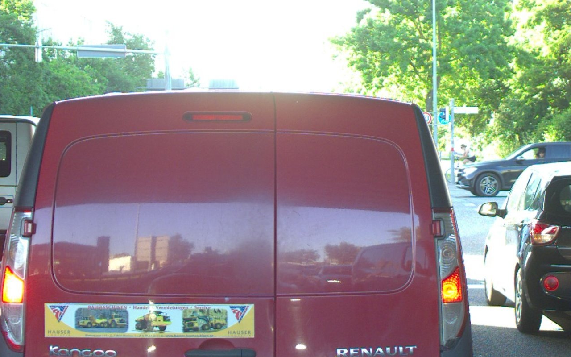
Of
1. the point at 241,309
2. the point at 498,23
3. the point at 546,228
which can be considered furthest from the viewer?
the point at 498,23

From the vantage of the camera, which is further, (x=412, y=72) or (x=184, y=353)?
(x=412, y=72)

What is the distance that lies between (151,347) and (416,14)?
7031 centimetres

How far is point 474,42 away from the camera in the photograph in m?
70.3

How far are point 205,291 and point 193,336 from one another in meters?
0.15

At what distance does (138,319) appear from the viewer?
508cm

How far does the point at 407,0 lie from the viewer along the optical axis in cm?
7596

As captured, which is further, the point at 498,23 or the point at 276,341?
the point at 498,23

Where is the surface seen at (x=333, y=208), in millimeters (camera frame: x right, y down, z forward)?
(162, 99, 5119)

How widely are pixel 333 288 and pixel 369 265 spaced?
0.15 m

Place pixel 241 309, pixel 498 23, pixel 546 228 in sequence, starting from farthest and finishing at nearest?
pixel 498 23 → pixel 546 228 → pixel 241 309

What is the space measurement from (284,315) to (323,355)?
0.20 metres

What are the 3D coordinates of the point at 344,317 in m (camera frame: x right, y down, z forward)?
(0.20, 0.46, 5.10)

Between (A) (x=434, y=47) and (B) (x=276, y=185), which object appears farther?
(A) (x=434, y=47)

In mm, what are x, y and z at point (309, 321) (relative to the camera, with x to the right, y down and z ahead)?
(80, 476, 5100)

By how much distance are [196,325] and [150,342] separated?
16 cm

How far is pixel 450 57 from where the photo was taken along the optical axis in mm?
70058

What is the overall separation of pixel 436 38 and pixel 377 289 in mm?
70998

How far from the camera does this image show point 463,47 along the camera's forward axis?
72086 mm

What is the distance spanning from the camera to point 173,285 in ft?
16.6

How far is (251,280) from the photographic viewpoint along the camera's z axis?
5.05 m

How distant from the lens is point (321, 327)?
5.08m

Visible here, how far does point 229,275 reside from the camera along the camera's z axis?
16.7ft
